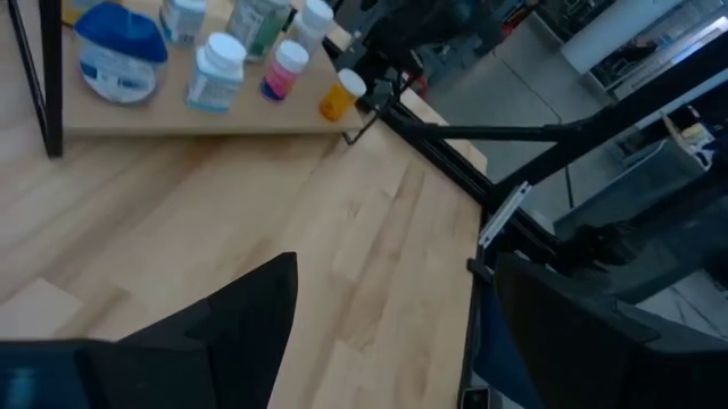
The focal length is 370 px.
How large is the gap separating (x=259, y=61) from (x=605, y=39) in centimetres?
530.3

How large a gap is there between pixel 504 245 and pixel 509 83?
11.873 ft

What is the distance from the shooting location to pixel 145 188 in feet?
1.288

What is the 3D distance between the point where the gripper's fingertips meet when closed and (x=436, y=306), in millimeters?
480

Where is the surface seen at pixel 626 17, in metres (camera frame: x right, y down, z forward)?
(3.022, -2.216, 4.239)

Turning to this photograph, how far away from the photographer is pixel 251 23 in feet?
1.529

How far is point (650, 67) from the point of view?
4.451 metres

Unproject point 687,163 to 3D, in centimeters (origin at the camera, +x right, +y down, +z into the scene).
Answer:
(83.2, -11.6, 94.4)

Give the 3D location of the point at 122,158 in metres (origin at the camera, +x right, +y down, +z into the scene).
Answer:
(-0.263, -0.053, 0.393)

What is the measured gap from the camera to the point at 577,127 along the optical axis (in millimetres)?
616

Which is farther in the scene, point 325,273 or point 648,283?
point 648,283

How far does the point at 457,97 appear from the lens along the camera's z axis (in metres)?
2.993

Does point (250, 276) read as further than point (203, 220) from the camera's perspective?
No

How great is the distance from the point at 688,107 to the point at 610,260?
5382 mm

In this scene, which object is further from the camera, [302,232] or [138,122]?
[302,232]

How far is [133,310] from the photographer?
33.2 cm

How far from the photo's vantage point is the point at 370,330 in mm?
471

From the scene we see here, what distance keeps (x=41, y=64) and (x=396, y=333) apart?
0.488 metres

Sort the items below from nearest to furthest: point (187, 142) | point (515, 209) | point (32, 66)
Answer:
point (32, 66) → point (187, 142) → point (515, 209)

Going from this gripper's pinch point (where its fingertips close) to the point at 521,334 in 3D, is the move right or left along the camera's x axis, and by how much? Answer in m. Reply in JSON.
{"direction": "right", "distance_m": 0.029}

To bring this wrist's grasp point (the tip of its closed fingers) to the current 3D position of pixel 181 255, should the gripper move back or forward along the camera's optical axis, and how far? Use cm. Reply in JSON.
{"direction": "forward", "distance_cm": 27.1}

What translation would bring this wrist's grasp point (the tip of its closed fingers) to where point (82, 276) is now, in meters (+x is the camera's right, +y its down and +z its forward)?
(-0.261, 0.042, 0.212)

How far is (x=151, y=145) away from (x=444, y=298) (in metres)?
0.455

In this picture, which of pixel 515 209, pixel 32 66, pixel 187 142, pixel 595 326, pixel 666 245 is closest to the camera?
pixel 595 326

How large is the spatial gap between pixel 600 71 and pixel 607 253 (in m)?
5.125

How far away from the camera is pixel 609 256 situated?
760mm

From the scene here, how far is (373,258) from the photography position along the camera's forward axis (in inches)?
21.03
